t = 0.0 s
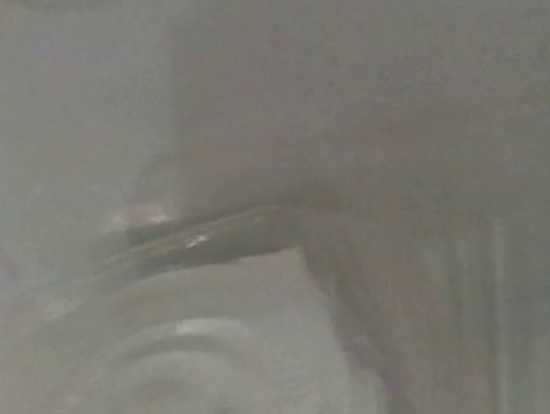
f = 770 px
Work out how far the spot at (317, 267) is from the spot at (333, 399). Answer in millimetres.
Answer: 23 millimeters
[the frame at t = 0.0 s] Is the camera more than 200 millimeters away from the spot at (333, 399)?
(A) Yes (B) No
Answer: (B) No
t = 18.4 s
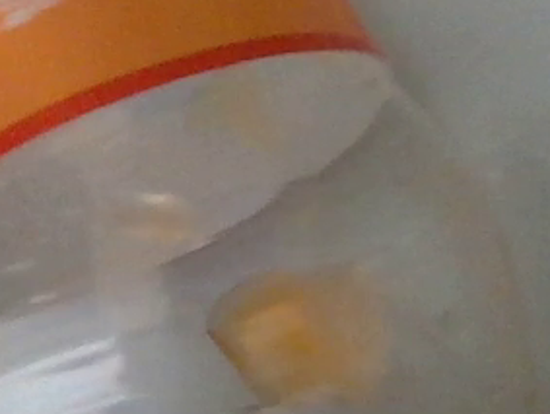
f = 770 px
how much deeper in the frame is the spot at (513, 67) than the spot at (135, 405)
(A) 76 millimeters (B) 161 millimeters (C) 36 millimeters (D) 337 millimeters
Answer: (C) 36 millimeters
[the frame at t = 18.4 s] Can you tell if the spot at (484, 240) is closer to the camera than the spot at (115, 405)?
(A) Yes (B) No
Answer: (B) No
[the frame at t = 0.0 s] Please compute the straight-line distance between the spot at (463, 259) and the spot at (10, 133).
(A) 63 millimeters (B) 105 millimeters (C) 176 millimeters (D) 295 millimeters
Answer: (A) 63 millimeters
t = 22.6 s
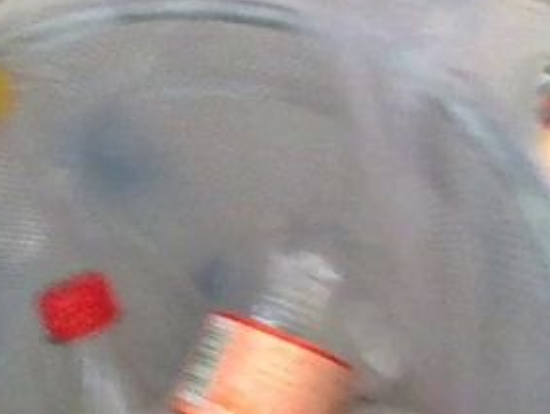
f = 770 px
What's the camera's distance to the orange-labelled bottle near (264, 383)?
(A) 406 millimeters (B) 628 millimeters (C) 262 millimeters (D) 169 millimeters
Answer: (C) 262 millimeters
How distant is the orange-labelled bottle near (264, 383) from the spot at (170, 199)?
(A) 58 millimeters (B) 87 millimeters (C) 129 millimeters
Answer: (B) 87 millimeters
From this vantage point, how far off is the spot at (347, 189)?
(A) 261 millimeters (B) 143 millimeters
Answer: (A) 261 millimeters
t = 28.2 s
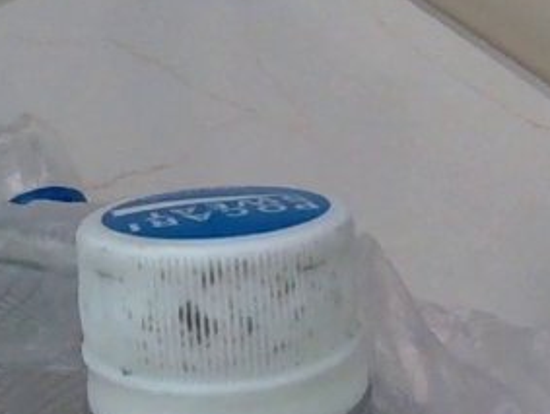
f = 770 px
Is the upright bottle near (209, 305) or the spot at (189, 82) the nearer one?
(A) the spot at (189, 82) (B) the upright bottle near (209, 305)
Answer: (B) the upright bottle near (209, 305)
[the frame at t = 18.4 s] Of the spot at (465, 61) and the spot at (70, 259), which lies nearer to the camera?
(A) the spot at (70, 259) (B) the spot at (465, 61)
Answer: (A) the spot at (70, 259)
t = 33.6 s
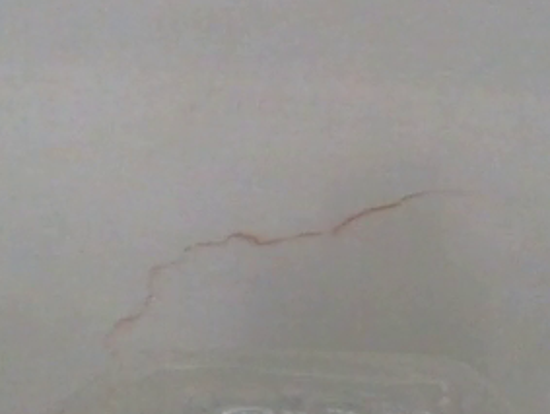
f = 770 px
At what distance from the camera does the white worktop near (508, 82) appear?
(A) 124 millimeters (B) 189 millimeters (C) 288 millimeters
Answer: (B) 189 millimeters
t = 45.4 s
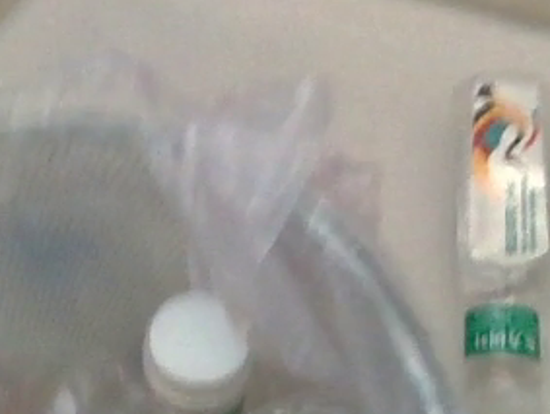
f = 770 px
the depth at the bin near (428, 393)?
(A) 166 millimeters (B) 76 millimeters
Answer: (A) 166 millimeters
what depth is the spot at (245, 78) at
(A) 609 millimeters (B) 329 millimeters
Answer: (A) 609 millimeters
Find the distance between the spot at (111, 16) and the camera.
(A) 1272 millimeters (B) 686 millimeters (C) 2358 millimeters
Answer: (B) 686 millimeters
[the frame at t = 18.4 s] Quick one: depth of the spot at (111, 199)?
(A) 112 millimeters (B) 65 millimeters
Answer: (B) 65 millimeters
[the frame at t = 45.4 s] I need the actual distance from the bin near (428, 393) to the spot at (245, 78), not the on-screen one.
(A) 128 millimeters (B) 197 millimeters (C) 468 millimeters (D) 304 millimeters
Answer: (C) 468 millimeters
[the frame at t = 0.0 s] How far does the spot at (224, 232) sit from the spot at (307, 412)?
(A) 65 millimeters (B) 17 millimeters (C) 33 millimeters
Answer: (C) 33 millimeters
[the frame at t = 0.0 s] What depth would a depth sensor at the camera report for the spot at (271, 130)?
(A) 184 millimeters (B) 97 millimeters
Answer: (B) 97 millimeters
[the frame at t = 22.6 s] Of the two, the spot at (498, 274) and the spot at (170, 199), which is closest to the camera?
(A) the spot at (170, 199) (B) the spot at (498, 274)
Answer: (B) the spot at (498, 274)
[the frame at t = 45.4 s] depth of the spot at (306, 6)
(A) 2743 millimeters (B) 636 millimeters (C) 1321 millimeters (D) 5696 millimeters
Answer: (B) 636 millimeters
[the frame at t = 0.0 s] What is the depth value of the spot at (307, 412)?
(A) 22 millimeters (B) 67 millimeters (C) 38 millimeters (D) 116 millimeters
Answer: (D) 116 millimeters
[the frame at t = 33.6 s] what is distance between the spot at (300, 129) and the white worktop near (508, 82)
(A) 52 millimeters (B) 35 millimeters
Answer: (A) 52 millimeters
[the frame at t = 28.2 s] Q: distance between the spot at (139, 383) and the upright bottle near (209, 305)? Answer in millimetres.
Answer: 12 millimeters
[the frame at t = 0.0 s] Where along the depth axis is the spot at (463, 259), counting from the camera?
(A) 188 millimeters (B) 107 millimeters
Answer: (B) 107 millimeters
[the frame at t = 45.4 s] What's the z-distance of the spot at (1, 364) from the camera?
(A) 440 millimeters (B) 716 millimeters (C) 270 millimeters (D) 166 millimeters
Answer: (C) 270 millimeters
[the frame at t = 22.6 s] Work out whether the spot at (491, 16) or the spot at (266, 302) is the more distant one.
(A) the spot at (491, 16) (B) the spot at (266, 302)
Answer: (A) the spot at (491, 16)
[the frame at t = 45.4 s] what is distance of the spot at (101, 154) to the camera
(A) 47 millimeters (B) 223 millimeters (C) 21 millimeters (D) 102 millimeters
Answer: (B) 223 millimeters
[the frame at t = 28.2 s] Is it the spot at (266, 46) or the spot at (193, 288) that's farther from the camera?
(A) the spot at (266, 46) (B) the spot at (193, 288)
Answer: (A) the spot at (266, 46)
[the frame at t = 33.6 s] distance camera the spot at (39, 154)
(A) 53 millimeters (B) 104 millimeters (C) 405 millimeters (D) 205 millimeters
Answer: (D) 205 millimeters
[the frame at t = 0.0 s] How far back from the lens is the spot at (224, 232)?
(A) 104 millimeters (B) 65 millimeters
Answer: (A) 104 millimeters
